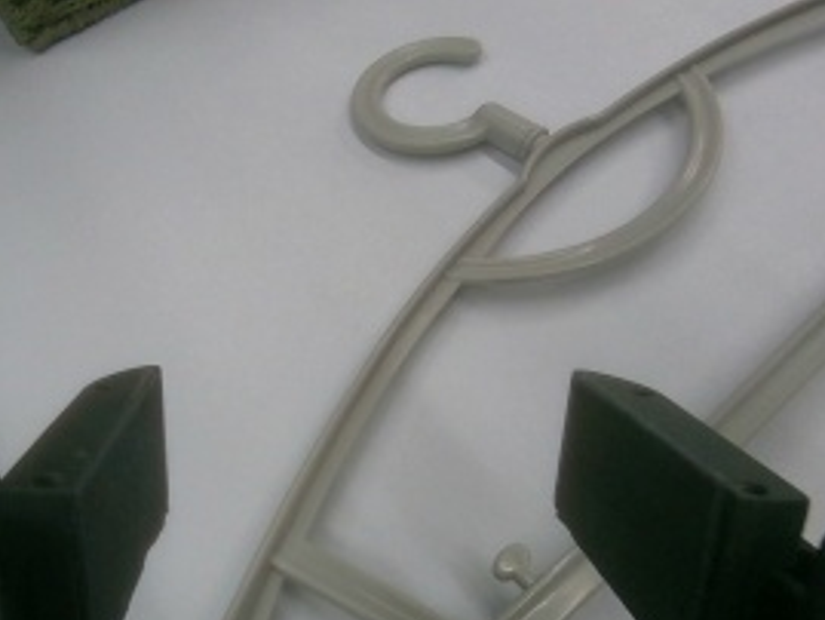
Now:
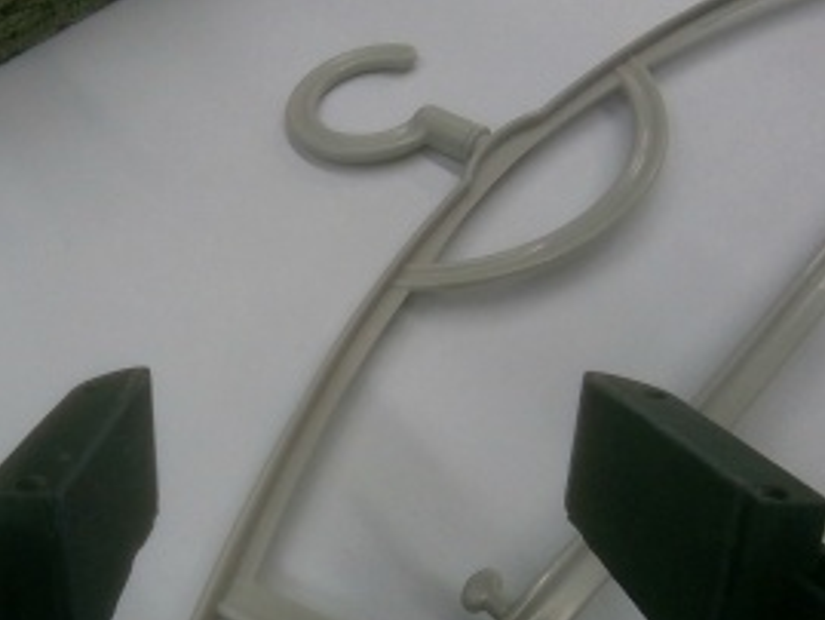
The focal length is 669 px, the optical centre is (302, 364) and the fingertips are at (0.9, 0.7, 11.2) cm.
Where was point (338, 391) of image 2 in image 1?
[390, 373]
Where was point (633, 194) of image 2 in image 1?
[683, 203]
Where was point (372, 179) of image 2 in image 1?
[432, 171]
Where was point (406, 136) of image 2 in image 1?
[467, 131]
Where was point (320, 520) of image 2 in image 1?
[367, 489]
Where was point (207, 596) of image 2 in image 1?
[262, 550]
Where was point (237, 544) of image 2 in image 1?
[292, 506]
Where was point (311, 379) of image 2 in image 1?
[364, 359]
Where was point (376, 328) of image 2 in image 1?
[428, 316]
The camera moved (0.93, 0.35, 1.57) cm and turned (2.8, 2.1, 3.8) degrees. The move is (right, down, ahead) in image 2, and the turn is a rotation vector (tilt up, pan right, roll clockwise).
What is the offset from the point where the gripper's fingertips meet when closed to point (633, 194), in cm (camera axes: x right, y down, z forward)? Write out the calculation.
In image 1: (683, 203)
Lens distortion: small
Corrected for the turn = (683, 203) rotated by (-2.8, -2.1, -3.8) degrees = (637, 217)
Disparity in y = 217 - 194 = 23 px
Pixels from centre = 217 - 364 = -147 px
Depth = (focal length × move down - pixels from centre × move ahead) / disparity = (669 × 0.35 - (-147) × 1.57) / 23 = (234.15 - (-230.79)) / 23 = 464.94 / 23 = 20.2 cm
Right of the camera = (x - centre x) × depth / focal length = (633 - 302) × 20.2 / 669 = 10.0 cm
Down from the camera = (y - centre y) × depth / focal length = (194 - 364) × 20.2 / 669 = -5.1 cm
From the fingertips = (right, down, depth) - fingertips = (10.0, -5.1, 20.2) - (0.9, 0.7, 11.2) = (9.1, -5.8, 9.0) cm
Is that point where the fingertips would close? no
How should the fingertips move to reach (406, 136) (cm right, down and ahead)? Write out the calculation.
In image 1: (467, 131)
Lens distortion: small
Corrected for the turn = (467, 131) rotated by (-2.8, -2.1, -3.8) degrees = (425, 159)
Disparity in y = 159 - 136 = 23 px
Pixels from centre = 159 - 364 = -205 px
Depth = (focal length × move down - pixels from centre × move ahead) / disparity = (669 × 0.35 - (-205) × 1.57) / 23 = (234.15 - (-321.85)) / 23 = 556 / 23 = 24.2 cm
Right of the camera = (x - centre x) × depth / focal length = (406 - 302) × 24.2 / 669 = 3.8 cm
Down from the camera = (y - centre y) × depth / focal length = (136 - 364) × 24.2 / 669 = -8.2 cm
From the fingertips = (right, down, depth) - fingertips = (3.8, -8.2, 24.2) - (0.9, 0.7, 11.2) = (2.9, -8.9, 13.0) cm
Is that point where the fingertips would close? no
